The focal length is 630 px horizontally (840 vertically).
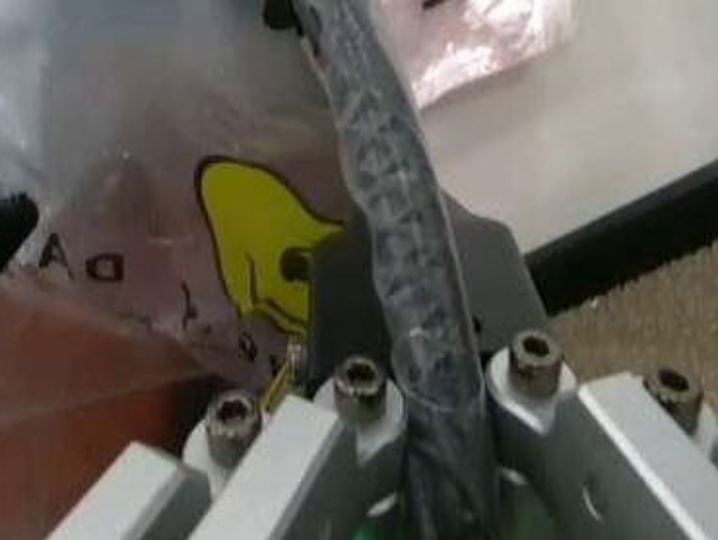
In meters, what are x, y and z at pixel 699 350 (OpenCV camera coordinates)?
(0.226, 0.039, 0.430)

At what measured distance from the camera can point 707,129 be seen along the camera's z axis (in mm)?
433

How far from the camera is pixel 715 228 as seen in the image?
1.508 feet

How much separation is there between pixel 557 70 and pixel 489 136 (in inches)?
2.15

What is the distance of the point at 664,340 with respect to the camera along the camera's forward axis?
44.6 cm

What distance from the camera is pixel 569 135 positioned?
17.17 inches

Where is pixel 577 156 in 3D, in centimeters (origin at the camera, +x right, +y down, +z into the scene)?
(15.2, -6.0, 44.3)

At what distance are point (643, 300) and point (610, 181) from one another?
0.072 m

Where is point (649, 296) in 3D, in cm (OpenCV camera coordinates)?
(21.1, 1.3, 46.9)

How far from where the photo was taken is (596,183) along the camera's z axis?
45.2 cm

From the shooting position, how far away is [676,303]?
0.455 metres

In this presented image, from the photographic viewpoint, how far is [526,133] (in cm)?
43.7

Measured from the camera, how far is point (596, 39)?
405 mm

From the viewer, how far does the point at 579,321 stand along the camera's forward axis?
1.595 ft

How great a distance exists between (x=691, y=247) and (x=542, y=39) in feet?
0.724
